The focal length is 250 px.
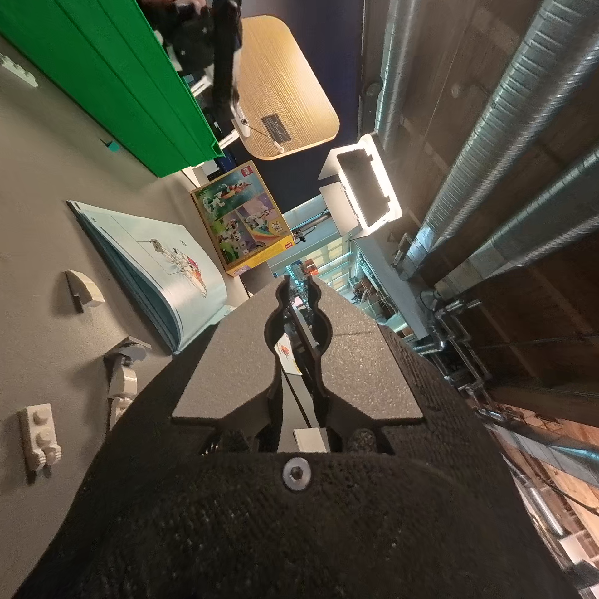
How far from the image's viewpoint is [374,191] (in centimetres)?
59.5

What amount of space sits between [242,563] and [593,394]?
4.257 m

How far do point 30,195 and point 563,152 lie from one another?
11.249ft

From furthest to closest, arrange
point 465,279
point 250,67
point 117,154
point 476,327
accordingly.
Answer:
point 476,327 > point 465,279 > point 250,67 > point 117,154

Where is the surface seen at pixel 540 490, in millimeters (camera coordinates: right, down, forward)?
(4175, 3301, 4348)

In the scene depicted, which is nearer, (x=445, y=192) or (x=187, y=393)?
(x=187, y=393)

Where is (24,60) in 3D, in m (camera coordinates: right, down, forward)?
(-0.225, -0.195, 0.205)

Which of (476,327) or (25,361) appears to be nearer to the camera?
(25,361)

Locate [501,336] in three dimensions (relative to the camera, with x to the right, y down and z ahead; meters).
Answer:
(3.098, 0.572, 3.855)

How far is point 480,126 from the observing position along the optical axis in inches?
78.28

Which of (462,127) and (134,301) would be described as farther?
(462,127)

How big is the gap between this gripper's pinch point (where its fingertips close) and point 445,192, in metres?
3.234

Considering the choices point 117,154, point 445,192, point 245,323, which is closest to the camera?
point 245,323

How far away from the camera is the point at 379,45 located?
1.415 metres

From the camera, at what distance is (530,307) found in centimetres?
334.6

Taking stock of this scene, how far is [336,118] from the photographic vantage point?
59.2 cm

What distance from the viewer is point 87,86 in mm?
239

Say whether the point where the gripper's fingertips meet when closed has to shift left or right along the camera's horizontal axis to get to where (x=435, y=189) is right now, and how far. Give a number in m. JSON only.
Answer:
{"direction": "right", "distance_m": 1.897}

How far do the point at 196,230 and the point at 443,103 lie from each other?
3703 millimetres

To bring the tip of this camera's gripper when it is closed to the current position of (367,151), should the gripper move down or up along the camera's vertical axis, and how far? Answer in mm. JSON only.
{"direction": "up", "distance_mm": 331}

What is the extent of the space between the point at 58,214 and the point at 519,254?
10.422 ft

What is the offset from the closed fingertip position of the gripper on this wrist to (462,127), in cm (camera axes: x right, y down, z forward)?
(181.3, -190.4, 264.2)

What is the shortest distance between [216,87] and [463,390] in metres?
5.910

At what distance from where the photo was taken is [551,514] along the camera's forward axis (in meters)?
4.134

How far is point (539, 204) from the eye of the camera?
78.59 inches

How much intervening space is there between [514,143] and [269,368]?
103.24 inches

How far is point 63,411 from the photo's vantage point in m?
0.106
